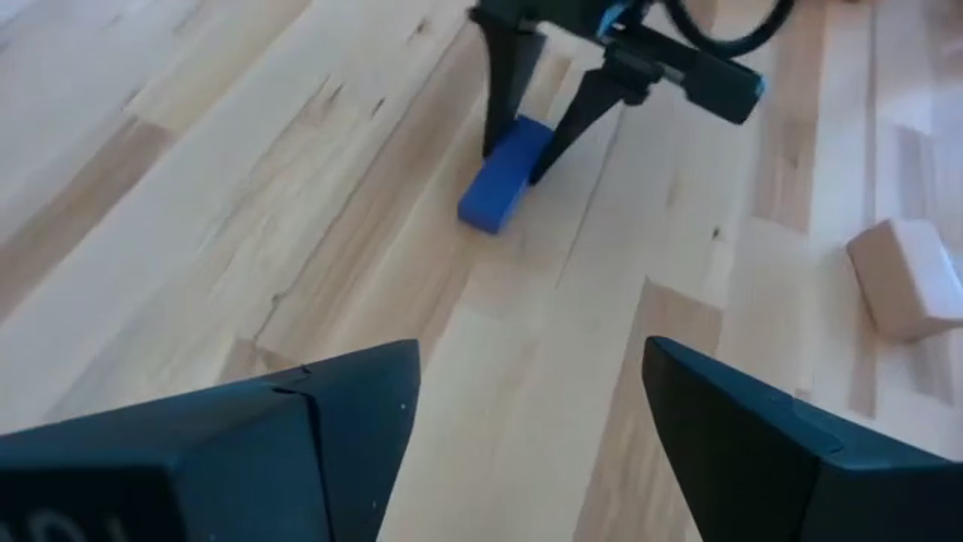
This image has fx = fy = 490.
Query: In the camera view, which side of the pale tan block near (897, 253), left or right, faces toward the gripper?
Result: left
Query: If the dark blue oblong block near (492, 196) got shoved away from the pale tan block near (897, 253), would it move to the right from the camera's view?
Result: no
